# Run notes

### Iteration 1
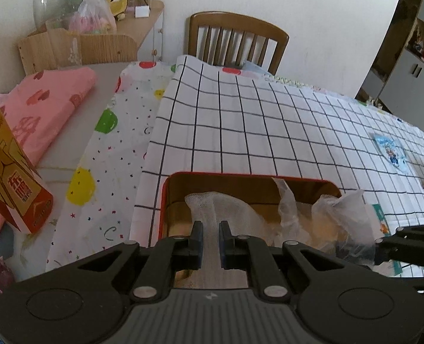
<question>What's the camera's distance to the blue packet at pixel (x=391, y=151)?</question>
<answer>38.2 centimeters.</answer>
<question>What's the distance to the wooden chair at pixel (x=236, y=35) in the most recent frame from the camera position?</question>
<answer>90.9 centimeters.</answer>

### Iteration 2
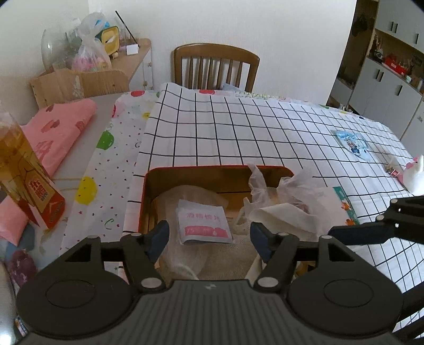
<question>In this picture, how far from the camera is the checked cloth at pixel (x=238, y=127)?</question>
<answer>39.6 centimeters.</answer>
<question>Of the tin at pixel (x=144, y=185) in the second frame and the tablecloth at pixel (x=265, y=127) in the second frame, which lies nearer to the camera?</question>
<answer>The tin.</answer>
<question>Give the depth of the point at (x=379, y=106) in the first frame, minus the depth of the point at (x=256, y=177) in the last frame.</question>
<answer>184.6 centimeters.</answer>

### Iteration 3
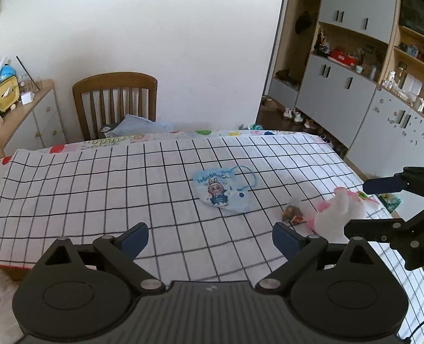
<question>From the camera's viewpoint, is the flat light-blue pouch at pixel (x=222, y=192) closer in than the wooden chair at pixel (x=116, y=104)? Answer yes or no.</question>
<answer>Yes.</answer>
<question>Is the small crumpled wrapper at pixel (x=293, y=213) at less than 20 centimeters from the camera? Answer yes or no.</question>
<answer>No.</answer>
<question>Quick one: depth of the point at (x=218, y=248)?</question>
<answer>28.0 centimeters.</answer>
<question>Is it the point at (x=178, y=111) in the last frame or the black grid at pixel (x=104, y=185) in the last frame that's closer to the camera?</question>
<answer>The black grid at pixel (x=104, y=185) in the last frame.</answer>
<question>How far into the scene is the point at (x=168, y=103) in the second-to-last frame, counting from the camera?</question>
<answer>40.6 centimeters.</answer>
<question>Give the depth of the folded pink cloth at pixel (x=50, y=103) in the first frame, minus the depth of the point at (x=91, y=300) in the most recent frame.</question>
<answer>25.1 centimeters.</answer>
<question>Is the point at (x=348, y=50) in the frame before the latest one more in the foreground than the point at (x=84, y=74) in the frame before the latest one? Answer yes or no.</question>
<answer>No.</answer>
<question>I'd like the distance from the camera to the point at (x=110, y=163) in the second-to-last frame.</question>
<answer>30.3 centimeters.</answer>
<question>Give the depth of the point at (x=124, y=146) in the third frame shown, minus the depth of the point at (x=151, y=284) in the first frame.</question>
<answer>36.9 centimeters.</answer>
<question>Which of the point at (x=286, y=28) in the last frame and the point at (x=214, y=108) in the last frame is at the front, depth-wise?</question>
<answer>The point at (x=214, y=108) in the last frame.</answer>
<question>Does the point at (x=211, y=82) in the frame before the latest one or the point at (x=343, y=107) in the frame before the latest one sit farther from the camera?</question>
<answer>The point at (x=343, y=107) in the frame before the latest one.</answer>
